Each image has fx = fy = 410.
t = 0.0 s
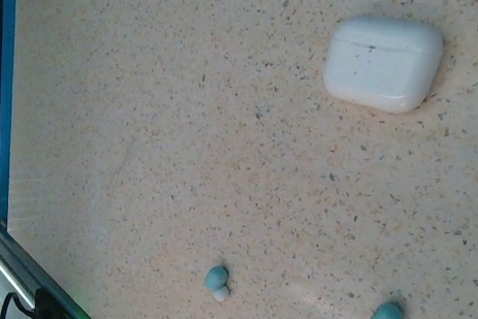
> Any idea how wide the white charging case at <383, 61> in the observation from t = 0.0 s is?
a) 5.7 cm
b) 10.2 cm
a
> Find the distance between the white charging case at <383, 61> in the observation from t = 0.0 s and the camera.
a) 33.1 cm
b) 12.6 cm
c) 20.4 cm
c
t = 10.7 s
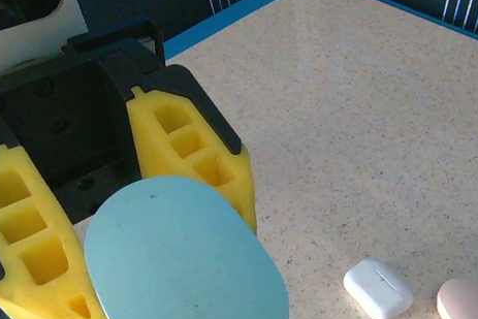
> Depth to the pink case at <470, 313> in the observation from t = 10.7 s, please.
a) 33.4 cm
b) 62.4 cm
a
